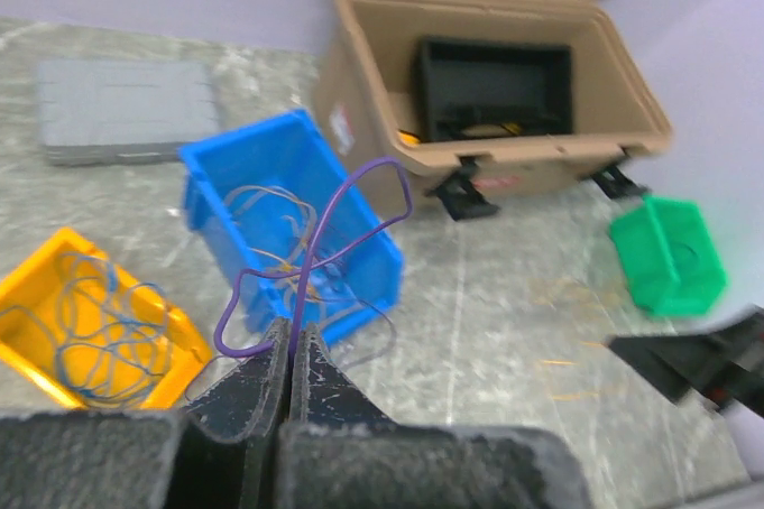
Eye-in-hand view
In reality, the grey case at (122, 109) is 12.3 cm wide.
Comparing how far the yellow bin at (44, 277) and the blue plastic bin at (275, 154) are from the camera, the nearer is the yellow bin.
The object referred to as the grey case at (122, 109) is roughly 18.8 cm long.
